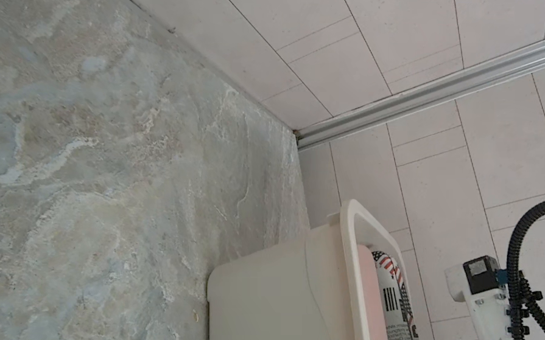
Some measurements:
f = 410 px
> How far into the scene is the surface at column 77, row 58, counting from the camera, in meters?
0.372 meters.
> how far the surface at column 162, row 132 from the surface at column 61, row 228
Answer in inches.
6.0 inches.
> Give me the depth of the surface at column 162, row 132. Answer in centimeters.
43.9 centimeters.
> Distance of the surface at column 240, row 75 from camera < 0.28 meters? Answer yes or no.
No.
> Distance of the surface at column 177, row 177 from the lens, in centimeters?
43.9 centimeters.
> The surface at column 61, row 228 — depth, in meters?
0.313 meters.
